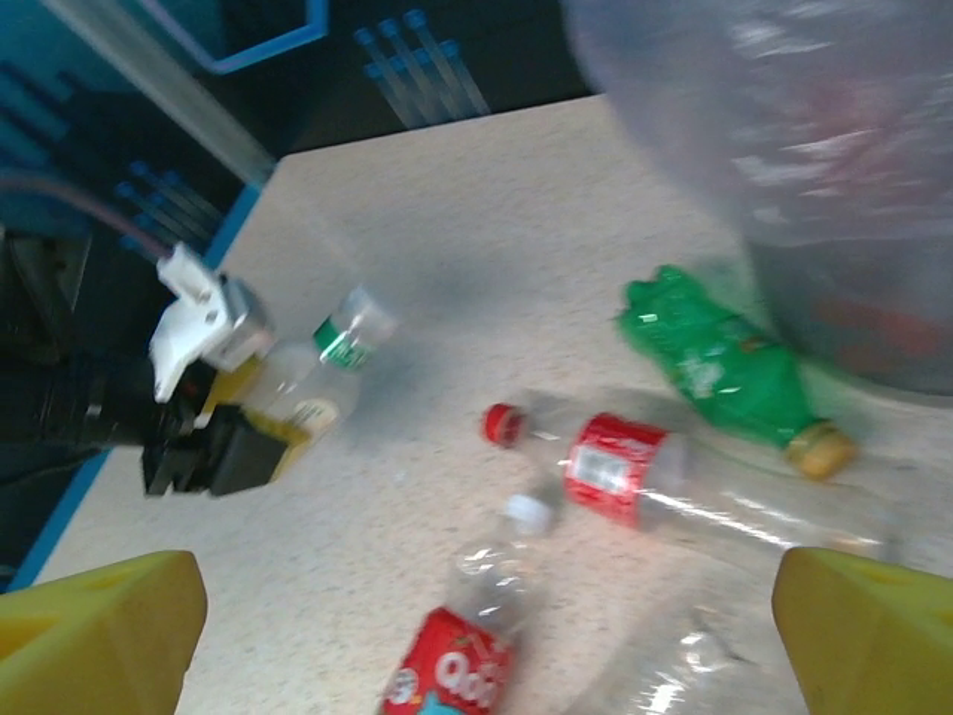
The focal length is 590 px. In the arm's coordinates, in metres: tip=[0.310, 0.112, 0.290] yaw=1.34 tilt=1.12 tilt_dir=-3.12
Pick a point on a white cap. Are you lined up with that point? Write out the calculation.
White cap: at (530, 514)
Spot straight below the gripper: (737, 700)
Gap right in the image ≈ -0.094 m
Gap up in the image ≈ 0.104 m
Image right, in the arm's axes = (cos(yaw), sin(yaw)) = (cos(1.34), sin(1.34)) = (0.229, 0.973)
Image up, in the arm's axes = (-sin(yaw), cos(yaw)) = (-0.973, 0.229)
Move = gap right × image right + gap up × image up = -0.094 × (0.229, 0.973) + 0.104 × (-0.973, 0.229) = (-0.123, -0.068) m
New position = tip + move = (0.310, 0.112) + (-0.123, -0.068) = (0.187, 0.044) m
Length of the move = √((-0.123)² + (-0.068)²) = 0.141 m
Lined up (within 0.02 m)? 0.141 ≥ 0.02, so no
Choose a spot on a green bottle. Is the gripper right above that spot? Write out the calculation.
Green bottle: at (739, 379)
Spot straight below the gripper: (737, 700)
Gap right in the image ≈ 0.044 m
Gap up in the image ≈ 0.149 m
Image right, in the arm's axes = (cos(yaw), sin(yaw)) = (cos(1.34), sin(1.34)) = (0.229, 0.973)
Image up, in the arm's axes = (-sin(yaw), cos(yaw)) = (-0.973, 0.229)
Move = gap right × image right + gap up × image up = 0.044 × (0.229, 0.973) + 0.149 × (-0.973, 0.229) = (-0.135, 0.077) m
New position = tip + move = (0.310, 0.112) + (-0.135, 0.077) = (0.175, 0.189) m
Length of the move = √((-0.135)² + 0.077²) = 0.155 m
Lined up (within 0.02 m)? 0.155 ≥ 0.02, so no
